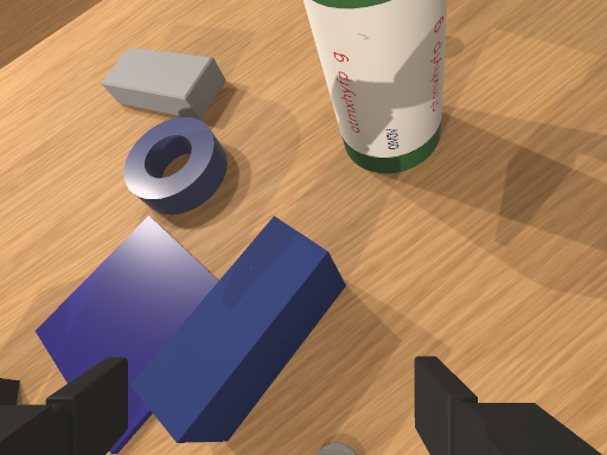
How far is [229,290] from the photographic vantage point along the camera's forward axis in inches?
6.46

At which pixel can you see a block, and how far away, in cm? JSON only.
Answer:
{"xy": [240, 335], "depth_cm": 15.4}

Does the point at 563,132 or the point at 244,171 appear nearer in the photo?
the point at 563,132

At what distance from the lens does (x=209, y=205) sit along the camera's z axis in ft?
0.795

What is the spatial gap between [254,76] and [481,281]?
204 mm

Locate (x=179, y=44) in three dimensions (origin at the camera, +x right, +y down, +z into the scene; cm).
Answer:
(-10.1, -14.9, 32.6)

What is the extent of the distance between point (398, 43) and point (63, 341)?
0.736 feet

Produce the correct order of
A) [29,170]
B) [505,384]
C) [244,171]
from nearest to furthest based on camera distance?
[505,384], [244,171], [29,170]

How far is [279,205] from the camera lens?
0.229m

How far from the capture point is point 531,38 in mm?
235

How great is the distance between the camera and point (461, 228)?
0.195 meters

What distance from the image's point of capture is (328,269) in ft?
0.558

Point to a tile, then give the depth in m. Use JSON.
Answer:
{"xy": [127, 311], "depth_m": 0.218}

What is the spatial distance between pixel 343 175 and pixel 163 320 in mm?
125

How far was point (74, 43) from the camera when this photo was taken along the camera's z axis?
0.372m

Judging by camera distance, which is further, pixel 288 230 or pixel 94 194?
pixel 94 194

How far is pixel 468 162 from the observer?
209 millimetres

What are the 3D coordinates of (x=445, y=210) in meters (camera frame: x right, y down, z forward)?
(0.071, -0.009, 0.201)

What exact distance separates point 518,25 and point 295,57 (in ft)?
0.463
